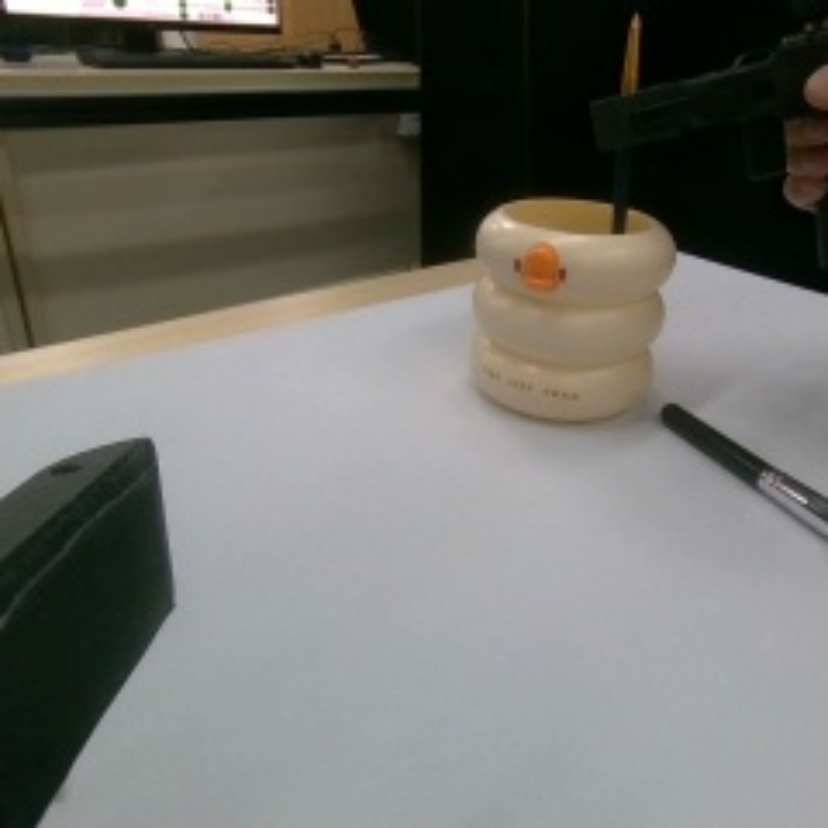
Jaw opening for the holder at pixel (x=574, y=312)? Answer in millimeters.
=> 97 mm
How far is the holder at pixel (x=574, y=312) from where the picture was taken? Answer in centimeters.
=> 36.2 cm
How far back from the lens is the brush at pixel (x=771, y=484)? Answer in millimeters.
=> 336 mm
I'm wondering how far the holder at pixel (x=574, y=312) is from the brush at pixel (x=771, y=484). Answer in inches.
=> 4.7 in
